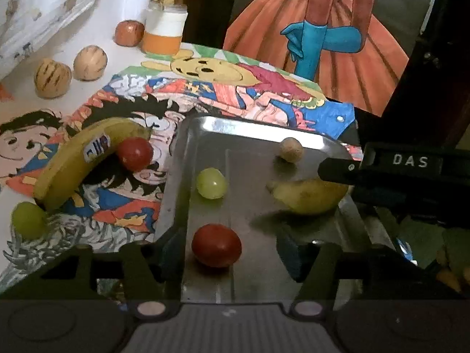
Between the red tomato and the green grape, the nearer to the camera turns out to be the green grape.
The depth at the colourful cartoon drawing is 36.6cm.
Of the metal tray and the reddish fruit, the camera is farther from the reddish fruit.
